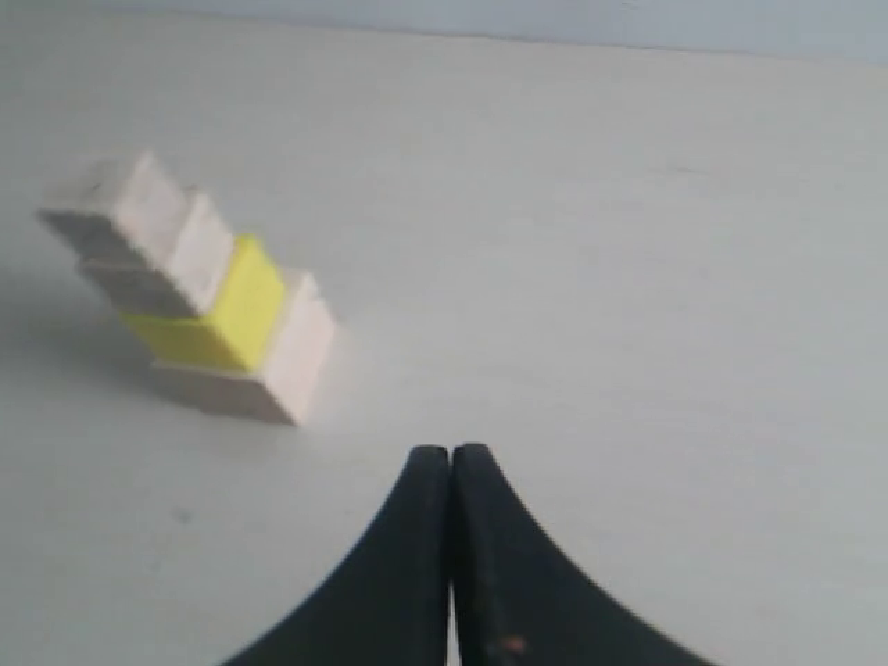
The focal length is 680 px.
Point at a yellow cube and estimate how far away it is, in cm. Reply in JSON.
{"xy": [226, 339], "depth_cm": 38.3}
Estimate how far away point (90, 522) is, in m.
0.473
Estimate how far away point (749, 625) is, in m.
0.380
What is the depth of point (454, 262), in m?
0.533
